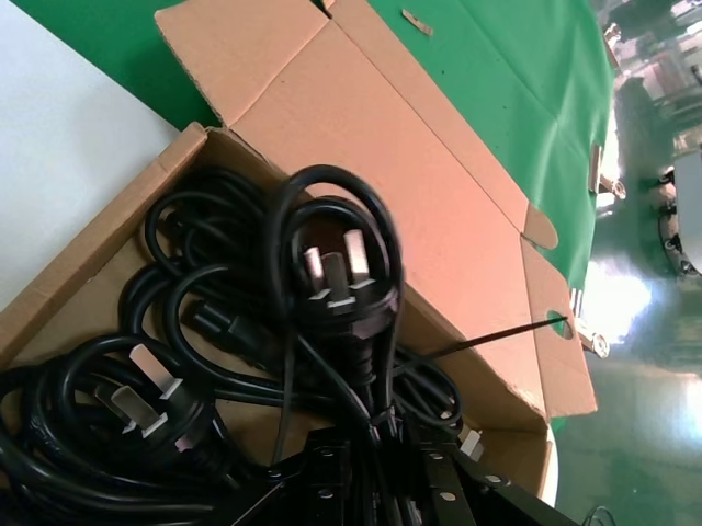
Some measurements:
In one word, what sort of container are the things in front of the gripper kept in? Box
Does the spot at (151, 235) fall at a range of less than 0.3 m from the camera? Yep
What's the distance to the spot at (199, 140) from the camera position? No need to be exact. 0.15 m
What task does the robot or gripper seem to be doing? Handling a coiled power cable
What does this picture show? An open cardboard box holds coiled black power cables with plugs, with a black gripper reaching in at the bottom of the view.
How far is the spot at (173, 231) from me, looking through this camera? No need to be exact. 0.18 m
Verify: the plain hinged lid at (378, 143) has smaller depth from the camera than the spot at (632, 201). Yep
